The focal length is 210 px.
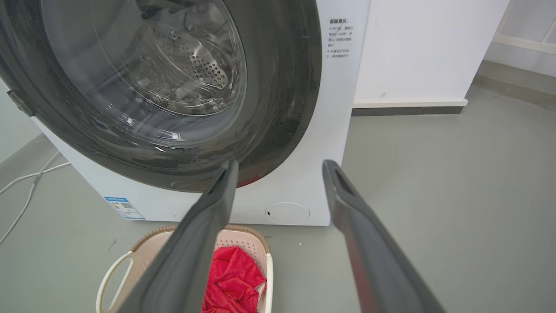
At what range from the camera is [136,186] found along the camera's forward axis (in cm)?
52.7

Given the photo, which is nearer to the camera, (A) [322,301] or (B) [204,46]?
(B) [204,46]

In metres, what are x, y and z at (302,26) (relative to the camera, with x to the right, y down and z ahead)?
(0.027, -0.134, 0.224)

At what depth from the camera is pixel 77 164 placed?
0.49 metres

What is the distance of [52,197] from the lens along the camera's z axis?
804 millimetres

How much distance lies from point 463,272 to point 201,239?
68.1 cm

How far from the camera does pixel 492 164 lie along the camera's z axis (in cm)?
71.2

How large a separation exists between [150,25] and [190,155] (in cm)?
21.9

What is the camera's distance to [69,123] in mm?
364

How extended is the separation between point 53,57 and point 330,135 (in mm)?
459

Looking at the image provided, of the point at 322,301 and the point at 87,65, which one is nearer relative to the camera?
the point at 87,65

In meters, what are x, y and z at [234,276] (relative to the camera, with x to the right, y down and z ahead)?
(-0.093, 0.272, 0.470)

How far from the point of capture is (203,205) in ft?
0.28

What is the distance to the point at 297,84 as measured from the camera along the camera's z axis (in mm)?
270

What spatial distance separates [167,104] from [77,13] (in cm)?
17.9

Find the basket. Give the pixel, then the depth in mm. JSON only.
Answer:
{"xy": [147, 243], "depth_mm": 473}

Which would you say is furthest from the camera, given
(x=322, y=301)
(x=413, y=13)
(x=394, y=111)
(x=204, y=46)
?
(x=394, y=111)

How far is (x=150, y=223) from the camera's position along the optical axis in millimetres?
675
